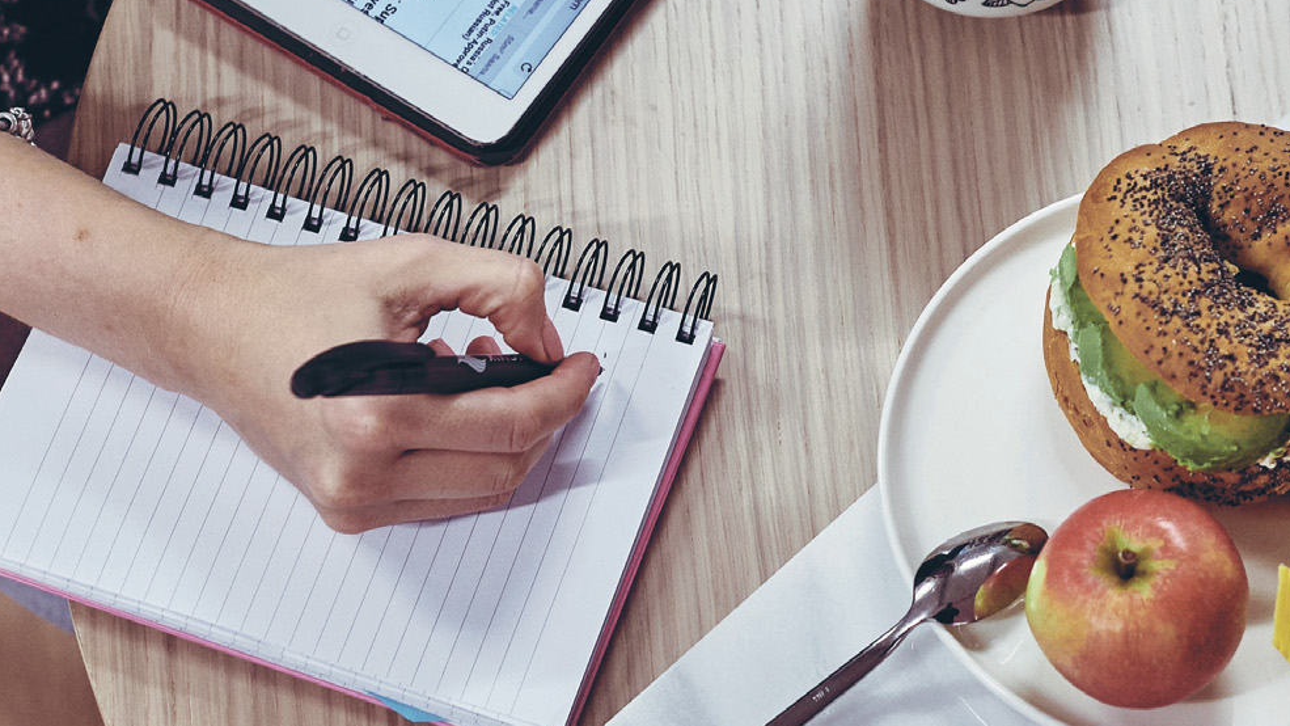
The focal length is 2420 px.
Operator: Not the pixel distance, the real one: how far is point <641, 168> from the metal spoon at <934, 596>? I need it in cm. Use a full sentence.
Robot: The real-world distance between point <641, 168> and the metal spoon at <934, 596> is approximately 19.0 cm.
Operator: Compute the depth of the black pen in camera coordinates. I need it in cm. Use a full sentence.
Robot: The distance from the camera to the black pen comes out to 76.6 cm.
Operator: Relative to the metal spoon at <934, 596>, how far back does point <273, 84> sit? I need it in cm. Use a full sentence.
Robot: The range offset of point <273, 84> beyond the metal spoon at <934, 596> is 13.6 cm.
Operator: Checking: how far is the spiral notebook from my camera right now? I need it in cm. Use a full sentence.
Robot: The depth of the spiral notebook is 81.6 cm.
